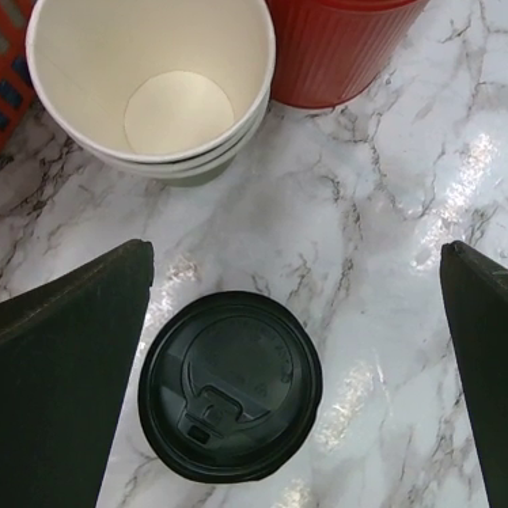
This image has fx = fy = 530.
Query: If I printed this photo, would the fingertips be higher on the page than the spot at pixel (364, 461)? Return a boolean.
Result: true
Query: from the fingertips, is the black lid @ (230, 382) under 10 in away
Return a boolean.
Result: true
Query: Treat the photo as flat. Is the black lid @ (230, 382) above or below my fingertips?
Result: below
